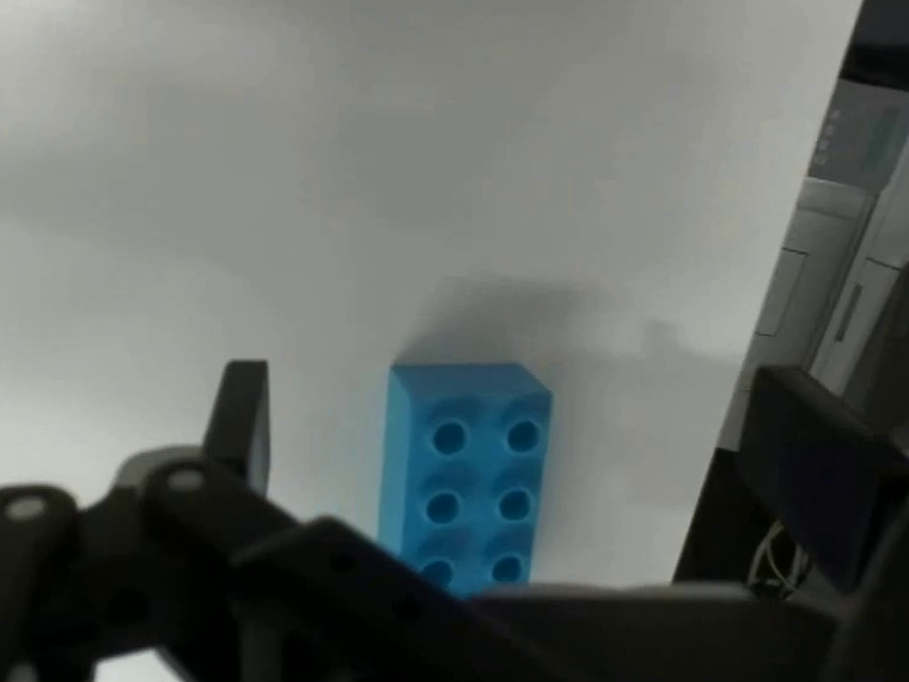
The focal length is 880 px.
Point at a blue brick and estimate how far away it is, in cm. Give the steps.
Location: (471, 475)
Opposite edges: (382, 472), (542, 482)
Span in the image = sqrt((542 - 382)^2 + (482 - 472)^2) = 160 px
Actual span ≈ 3.4 cm
Distance from the camera = focal length * actual span / span in the image = 880 * 3.4 / 160 = 18.7 cm
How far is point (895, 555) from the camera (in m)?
0.09
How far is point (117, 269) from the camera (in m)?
0.18
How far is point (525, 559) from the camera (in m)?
0.19
